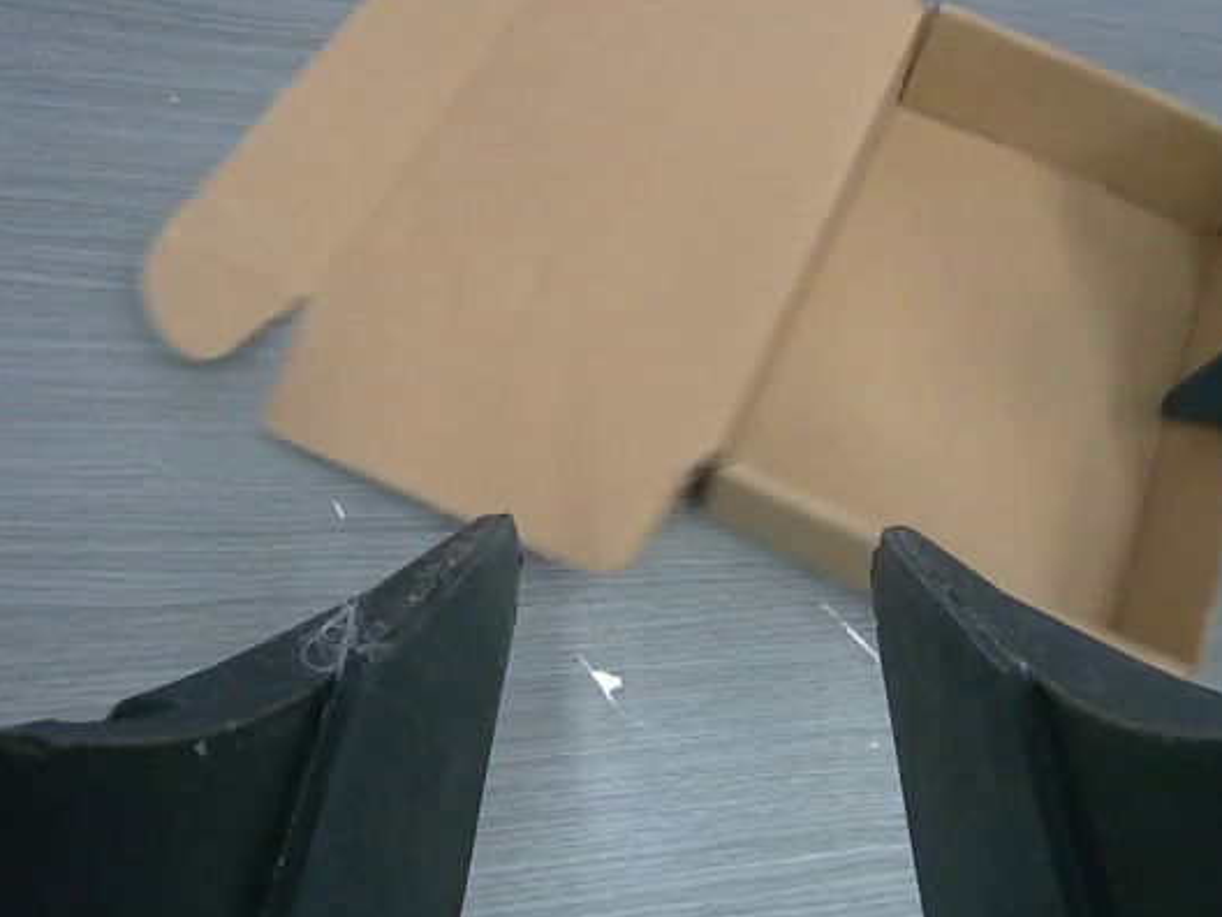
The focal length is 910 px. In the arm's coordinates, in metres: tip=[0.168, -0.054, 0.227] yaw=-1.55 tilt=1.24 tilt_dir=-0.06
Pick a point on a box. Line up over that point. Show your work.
Box: at (778, 225)
Where the gripper would land: (548, 657)
Offset right in the image ≈ 0.078 m
Offset up in the image ≈ 0.170 m
Image right, in the arm's axes = (cos(yaw), sin(yaw)) = (cos(-1.55), sin(-1.55)) = (0.021, -1.000)
Image up, in the arm's axes = (-sin(yaw), cos(yaw)) = (1.000, 0.021)
Move = offset right × image right + offset up × image up = 0.078 × (0.021, -1.000) + 0.170 × (1.000, 0.021) = (0.172, -0.074) m
Goal = tip + move = (0.168, -0.054) + (0.172, -0.074) = (0.340, -0.128) m
Length of the move = √(0.172² + (-0.074)²) = 0.187 m
Lined up already (within 0.02 m)? 0.187 ≥ 0.02, so no
